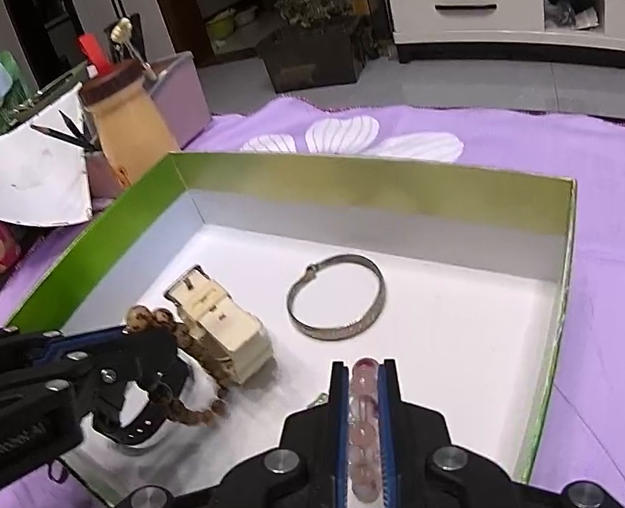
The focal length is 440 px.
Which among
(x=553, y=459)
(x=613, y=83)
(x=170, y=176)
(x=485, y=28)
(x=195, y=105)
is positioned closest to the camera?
(x=553, y=459)

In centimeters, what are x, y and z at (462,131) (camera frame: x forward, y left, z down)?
(36.9, -13.3, -11.2)

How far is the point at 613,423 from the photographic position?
15.7 centimetres

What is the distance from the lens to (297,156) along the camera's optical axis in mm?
254

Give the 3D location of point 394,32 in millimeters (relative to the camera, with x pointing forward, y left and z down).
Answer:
(1586, -308, -896)

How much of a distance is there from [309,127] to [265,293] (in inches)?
8.98

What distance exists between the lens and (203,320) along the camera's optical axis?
198 mm

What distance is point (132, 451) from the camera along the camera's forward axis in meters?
0.217

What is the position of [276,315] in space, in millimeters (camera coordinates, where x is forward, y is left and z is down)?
(265, 22, 37)

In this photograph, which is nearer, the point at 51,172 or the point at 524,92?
the point at 51,172

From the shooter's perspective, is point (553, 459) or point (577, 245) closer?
point (553, 459)

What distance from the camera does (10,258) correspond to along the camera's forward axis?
43.3cm

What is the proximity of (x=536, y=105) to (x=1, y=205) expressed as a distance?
55.26 inches

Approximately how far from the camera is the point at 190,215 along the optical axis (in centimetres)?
34.3

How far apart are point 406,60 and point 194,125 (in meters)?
1.454

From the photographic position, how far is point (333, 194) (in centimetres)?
26.1

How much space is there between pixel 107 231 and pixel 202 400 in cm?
13.3

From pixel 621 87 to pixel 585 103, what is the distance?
24.7 centimetres

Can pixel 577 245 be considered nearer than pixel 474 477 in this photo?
No

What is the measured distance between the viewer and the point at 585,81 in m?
1.276

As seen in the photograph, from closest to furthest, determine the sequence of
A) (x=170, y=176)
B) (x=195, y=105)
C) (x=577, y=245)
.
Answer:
(x=577, y=245) → (x=170, y=176) → (x=195, y=105)

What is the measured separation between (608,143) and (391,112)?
215 millimetres

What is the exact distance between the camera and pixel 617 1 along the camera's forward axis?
1.098m
